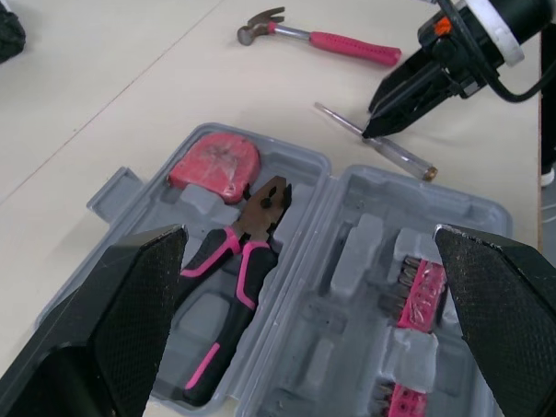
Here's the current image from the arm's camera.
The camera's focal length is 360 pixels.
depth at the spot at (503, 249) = 0.073 m
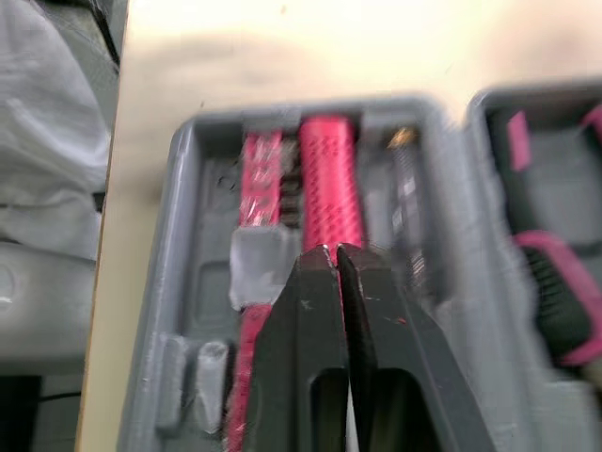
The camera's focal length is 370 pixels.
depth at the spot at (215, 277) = 0.150 m
